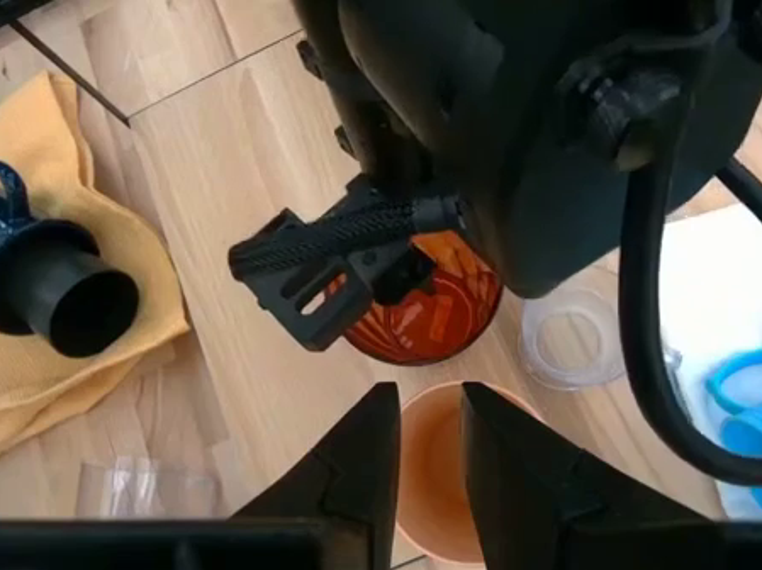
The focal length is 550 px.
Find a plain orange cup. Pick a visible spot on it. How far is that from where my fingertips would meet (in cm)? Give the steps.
Where the fingertips would meet: pixel (438, 402), depth: about 10.9 cm
Plain orange cup: pixel (440, 467), depth: about 24.1 cm
Forward = object depth - fingertip depth = 24.1 - 10.9 = 13.2 cm
Right of the fingertips: about 1.4 cm
Down from the fingertips: about 5.1 cm
Total distance = sqrt(forward^2 + right^2 + down^2) = sqrt(13.2^2 + 1.4^2 + 5.1^2) = 14.2 cm
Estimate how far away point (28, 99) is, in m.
0.505
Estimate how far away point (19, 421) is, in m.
0.442
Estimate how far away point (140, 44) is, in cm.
52.8
